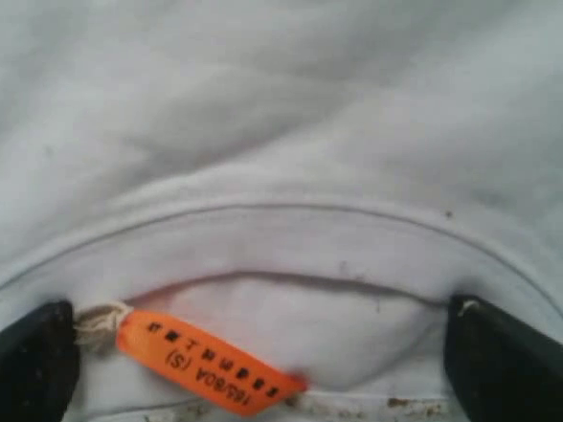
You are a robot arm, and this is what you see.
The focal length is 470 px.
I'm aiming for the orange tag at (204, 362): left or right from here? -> Left
